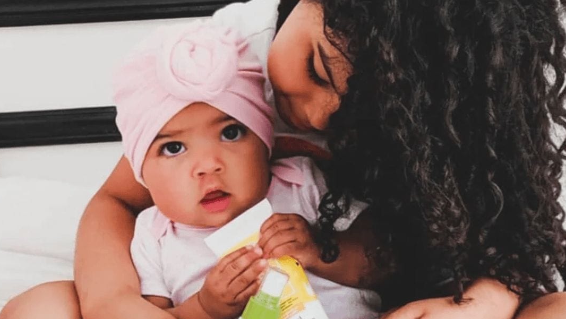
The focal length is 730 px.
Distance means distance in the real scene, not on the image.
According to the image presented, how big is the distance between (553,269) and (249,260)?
0.34 m

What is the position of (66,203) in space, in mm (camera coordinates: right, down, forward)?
(-322, 65, 1095)

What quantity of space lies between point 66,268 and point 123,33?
0.49 meters

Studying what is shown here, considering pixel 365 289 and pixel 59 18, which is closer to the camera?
pixel 365 289

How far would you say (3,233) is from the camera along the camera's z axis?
1023 mm

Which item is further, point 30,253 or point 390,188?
point 30,253

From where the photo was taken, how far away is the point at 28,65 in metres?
1.34

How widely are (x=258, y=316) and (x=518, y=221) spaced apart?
292 mm

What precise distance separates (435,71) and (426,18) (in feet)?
0.17

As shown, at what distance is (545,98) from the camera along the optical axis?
0.70m

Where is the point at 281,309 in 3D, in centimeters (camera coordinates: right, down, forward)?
(0, 14, 66)

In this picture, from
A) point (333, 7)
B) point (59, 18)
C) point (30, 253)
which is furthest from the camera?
point (59, 18)

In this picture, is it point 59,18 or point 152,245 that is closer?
point 152,245

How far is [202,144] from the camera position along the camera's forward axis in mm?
732

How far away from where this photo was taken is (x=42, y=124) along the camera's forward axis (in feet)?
4.41

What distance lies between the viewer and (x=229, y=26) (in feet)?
3.13

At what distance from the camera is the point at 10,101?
4.45 ft

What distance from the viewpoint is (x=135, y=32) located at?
1.32 metres

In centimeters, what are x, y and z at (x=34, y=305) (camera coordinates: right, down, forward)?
(-26, 15, 76)

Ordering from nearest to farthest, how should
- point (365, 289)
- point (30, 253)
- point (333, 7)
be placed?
point (333, 7) → point (365, 289) → point (30, 253)

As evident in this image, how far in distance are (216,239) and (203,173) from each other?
0.26ft

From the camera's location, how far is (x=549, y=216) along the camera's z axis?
2.40 feet

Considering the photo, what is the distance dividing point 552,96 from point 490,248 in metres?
0.16
